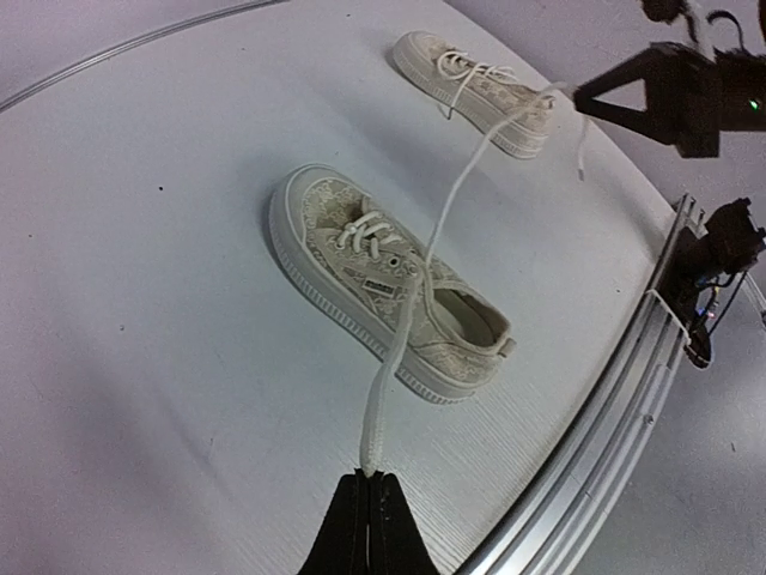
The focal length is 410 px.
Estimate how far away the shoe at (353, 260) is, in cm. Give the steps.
Physical span: about 23.4 cm
Edges: (276, 191), (489, 381)
Span in the image = sqrt((489 - 276)^2 + (381 - 191)^2) = 285 px
Distance = focal length * physical span / span in the image = 410 * 23.4 / 285 = 33.7 cm
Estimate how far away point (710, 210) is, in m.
0.563
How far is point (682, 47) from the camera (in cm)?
20.3
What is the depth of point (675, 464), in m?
0.355
